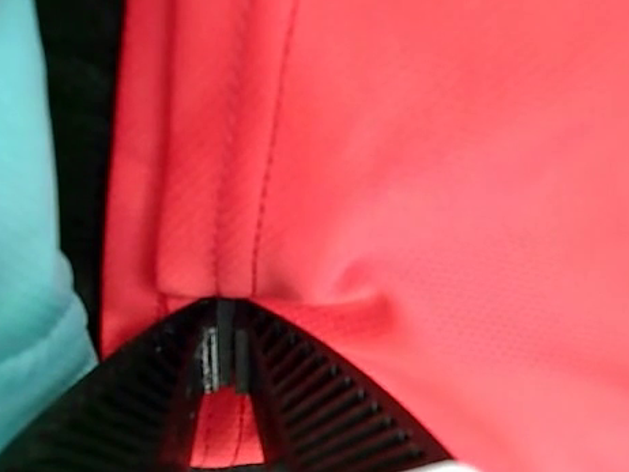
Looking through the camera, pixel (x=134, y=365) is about 4.1 inches away.
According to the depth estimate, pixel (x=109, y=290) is 5.0 inches from the camera.
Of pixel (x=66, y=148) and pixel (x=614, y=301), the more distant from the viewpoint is pixel (x=614, y=301).
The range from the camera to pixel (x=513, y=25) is 5.4 inches.
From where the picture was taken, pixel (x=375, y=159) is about 5.3 inches away.
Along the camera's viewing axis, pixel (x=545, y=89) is 5.7 inches out.
